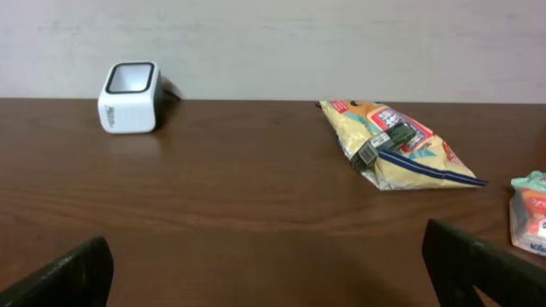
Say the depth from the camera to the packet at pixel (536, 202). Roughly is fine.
30 cm.
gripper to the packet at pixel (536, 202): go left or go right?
Right.
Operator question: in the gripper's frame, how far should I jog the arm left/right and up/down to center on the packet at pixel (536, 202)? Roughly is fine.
Right 28 cm; down 11 cm.
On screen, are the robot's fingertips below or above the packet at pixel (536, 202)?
Below.
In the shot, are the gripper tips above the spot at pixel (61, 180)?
No.
